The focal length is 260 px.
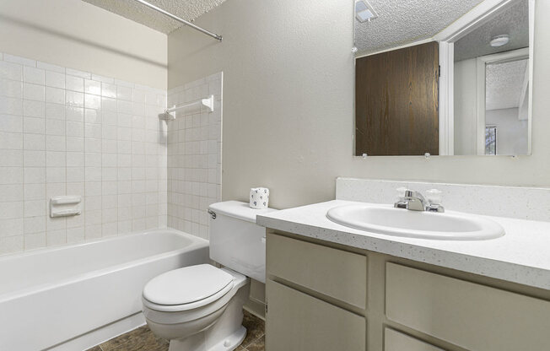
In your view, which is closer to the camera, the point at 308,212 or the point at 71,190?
the point at 308,212

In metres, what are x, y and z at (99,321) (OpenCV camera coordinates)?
(-0.98, 0.81, 1.45)

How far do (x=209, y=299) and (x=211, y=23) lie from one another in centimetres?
196

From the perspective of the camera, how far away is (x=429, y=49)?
1.08m

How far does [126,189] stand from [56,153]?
55cm

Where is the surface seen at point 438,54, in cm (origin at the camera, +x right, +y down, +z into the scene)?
(67, -50, 107)

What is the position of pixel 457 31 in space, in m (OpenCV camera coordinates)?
(0.72, -0.57, 1.02)

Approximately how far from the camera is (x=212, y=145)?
6.65ft

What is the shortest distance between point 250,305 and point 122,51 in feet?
7.46

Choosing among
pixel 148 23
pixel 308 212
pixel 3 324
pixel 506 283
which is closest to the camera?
pixel 506 283

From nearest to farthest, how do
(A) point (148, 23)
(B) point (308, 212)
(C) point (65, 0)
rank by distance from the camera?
(B) point (308, 212), (C) point (65, 0), (A) point (148, 23)

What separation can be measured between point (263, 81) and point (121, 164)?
1437 mm

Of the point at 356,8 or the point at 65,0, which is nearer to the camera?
the point at 356,8

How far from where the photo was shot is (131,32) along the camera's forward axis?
222 centimetres

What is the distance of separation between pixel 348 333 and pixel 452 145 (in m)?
0.81

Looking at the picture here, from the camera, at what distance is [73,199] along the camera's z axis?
1.94 meters

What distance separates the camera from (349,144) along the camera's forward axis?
1.30 metres

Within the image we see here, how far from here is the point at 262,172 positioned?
1.70 m

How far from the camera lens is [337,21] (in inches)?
52.2

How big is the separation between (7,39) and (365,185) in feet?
7.88

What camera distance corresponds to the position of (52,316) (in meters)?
1.31

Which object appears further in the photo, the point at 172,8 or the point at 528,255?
the point at 172,8

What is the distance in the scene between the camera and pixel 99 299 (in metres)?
1.45
